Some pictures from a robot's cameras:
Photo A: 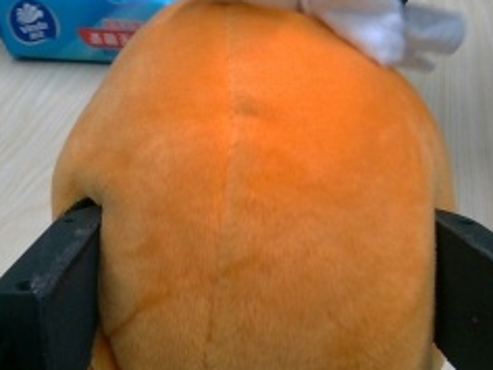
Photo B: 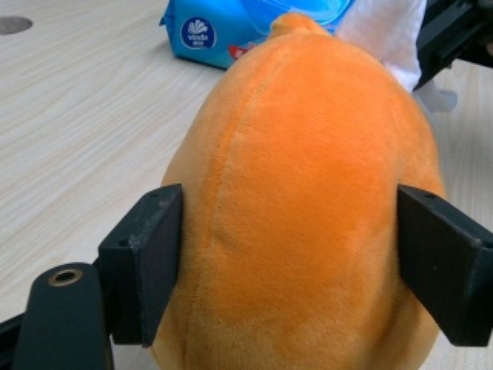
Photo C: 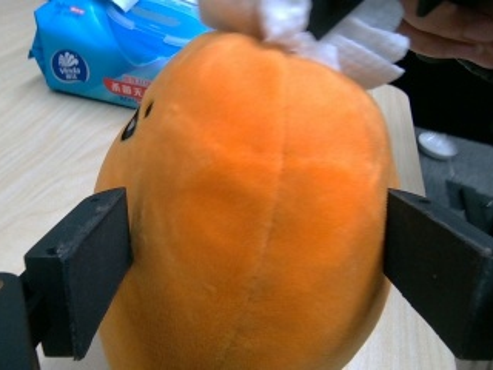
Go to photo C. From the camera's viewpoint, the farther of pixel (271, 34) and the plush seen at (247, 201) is pixel (271, 34).
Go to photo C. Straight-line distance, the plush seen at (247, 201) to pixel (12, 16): 49.7 centimeters.
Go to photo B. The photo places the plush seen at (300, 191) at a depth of 7.9 centimeters.
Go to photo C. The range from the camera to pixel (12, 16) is 40.4 centimeters.
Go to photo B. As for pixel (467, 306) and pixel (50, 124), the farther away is pixel (50, 124).
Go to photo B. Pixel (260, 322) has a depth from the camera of 7.6 centimeters.
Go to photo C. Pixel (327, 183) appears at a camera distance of 7.7 centimeters.
